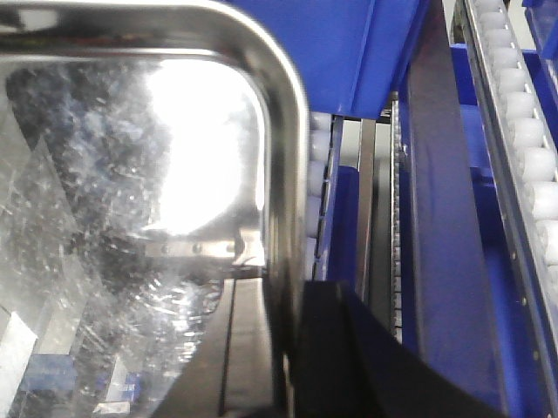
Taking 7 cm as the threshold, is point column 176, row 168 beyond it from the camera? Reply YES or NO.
YES

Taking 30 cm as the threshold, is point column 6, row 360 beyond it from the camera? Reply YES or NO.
NO

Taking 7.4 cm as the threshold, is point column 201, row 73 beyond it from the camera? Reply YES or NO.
YES

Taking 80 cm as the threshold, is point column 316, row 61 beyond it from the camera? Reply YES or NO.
NO

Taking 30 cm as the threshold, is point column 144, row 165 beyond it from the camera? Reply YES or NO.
NO

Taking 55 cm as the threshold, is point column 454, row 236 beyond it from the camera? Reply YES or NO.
NO

